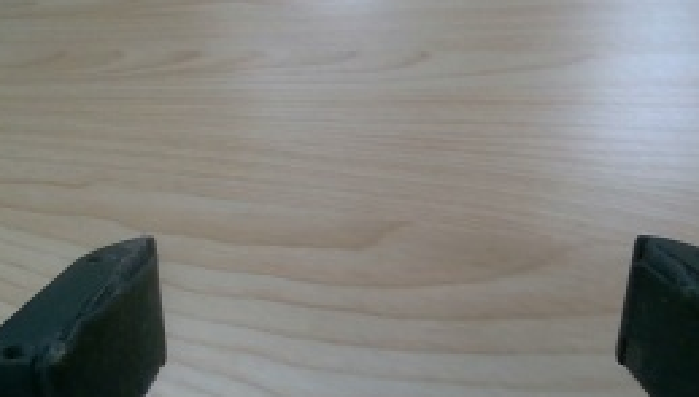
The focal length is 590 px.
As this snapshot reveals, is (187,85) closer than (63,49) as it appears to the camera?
Yes

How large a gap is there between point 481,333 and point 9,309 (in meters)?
0.159

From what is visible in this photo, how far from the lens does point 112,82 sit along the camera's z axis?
11.72 inches

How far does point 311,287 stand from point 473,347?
5.3 cm

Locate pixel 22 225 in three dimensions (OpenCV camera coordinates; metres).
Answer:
(-0.130, 0.011, 0.230)

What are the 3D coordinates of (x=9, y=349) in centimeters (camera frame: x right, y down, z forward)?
(-3.8, 1.7, 6.4)

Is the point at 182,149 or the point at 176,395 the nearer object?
the point at 176,395

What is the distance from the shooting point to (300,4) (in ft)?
1.033

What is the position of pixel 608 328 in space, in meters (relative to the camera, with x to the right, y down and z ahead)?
(0.067, 0.034, 0.150)

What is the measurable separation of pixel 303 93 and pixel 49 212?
0.114 meters

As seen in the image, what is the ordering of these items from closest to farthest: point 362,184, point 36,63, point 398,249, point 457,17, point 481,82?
point 398,249 < point 362,184 < point 481,82 < point 457,17 < point 36,63

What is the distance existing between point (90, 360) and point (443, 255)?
123 mm

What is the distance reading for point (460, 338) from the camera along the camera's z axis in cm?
15.6

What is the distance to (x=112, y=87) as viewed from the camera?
0.293 metres

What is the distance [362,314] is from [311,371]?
2.2 cm

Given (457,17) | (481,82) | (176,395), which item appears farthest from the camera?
(457,17)

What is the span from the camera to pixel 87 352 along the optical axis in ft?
0.230

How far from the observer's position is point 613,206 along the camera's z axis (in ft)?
0.582

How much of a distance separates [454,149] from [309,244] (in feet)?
0.205

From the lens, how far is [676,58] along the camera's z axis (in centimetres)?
22.1

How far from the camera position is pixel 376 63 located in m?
0.260

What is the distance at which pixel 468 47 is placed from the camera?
254 millimetres
